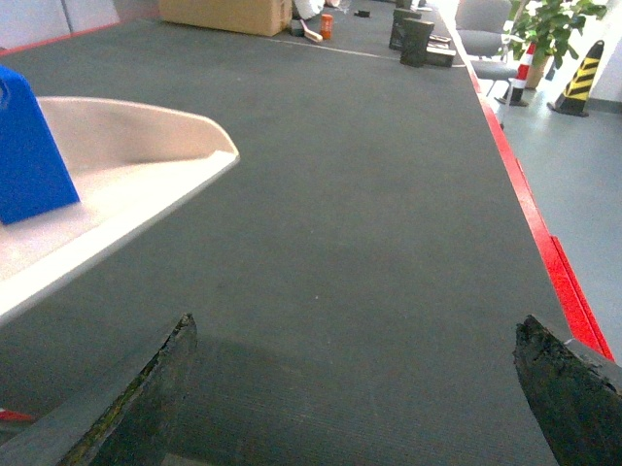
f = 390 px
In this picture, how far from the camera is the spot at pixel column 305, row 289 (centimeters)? 44.3 cm
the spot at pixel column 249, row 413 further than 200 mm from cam Yes
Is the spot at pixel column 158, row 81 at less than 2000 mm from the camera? Yes
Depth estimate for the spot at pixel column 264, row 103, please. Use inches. 36.1 in
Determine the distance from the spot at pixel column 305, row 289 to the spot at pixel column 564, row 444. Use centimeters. 36.7 cm
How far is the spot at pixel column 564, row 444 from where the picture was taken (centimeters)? 8.2 cm
